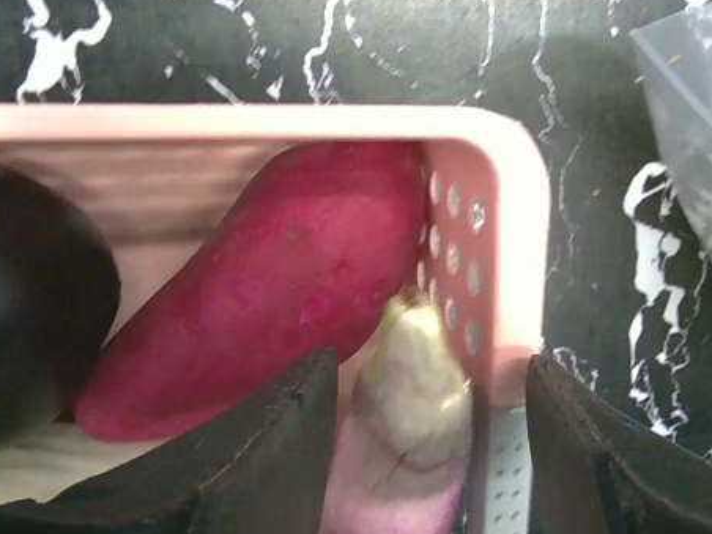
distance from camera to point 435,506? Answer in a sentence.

I'd say 0.148 m.

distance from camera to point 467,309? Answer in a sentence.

I'd say 0.153 m.

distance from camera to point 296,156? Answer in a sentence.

I'd say 0.171 m.

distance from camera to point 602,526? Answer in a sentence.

I'd say 0.077 m.

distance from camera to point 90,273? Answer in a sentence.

I'd say 0.174 m.

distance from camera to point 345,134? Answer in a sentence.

I'd say 0.125 m.

